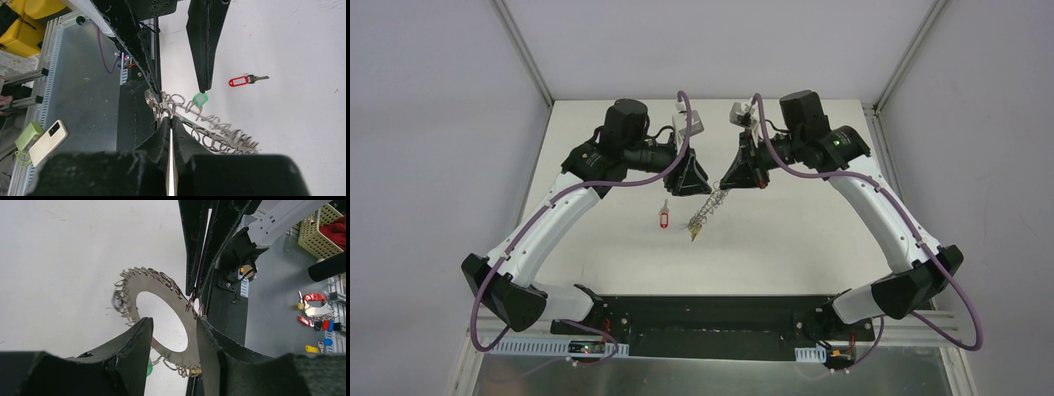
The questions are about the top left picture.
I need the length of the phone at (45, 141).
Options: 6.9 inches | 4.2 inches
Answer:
6.9 inches
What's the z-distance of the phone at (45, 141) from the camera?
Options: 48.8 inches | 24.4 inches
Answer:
24.4 inches
